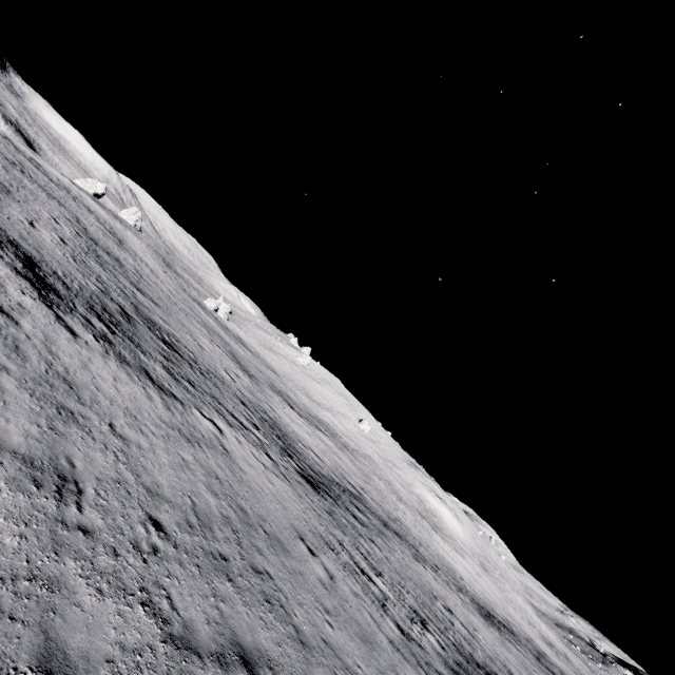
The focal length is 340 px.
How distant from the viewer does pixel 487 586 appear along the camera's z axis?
54781mm

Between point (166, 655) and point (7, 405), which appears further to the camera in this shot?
point (7, 405)

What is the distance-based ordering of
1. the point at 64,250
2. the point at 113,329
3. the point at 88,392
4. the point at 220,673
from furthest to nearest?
1. the point at 64,250
2. the point at 113,329
3. the point at 88,392
4. the point at 220,673

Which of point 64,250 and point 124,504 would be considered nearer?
point 124,504

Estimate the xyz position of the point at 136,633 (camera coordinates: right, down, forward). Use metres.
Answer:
(-3.60, 5.30, 6.04)

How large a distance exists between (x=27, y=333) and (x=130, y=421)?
4.36 meters

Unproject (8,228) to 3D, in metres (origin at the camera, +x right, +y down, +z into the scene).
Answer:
(-17.66, -5.87, 18.14)

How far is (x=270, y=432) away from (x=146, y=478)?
57.3 feet

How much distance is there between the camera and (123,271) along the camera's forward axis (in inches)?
1355

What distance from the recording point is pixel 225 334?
5688cm

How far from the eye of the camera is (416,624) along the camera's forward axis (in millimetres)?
17344

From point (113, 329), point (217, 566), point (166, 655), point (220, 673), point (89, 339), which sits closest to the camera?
point (166, 655)

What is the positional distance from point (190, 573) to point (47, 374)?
7.24m

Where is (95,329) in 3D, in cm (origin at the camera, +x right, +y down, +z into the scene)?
(-1154, -38, 1609)

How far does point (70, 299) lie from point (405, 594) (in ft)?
81.0

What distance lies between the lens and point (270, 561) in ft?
37.6

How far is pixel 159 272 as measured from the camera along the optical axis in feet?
181

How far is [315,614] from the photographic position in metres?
11.0

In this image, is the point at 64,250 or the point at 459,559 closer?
the point at 64,250

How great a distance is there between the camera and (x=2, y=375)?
870cm

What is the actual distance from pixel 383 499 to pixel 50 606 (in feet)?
146

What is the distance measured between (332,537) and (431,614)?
9249 millimetres

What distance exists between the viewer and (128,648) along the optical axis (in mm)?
5734
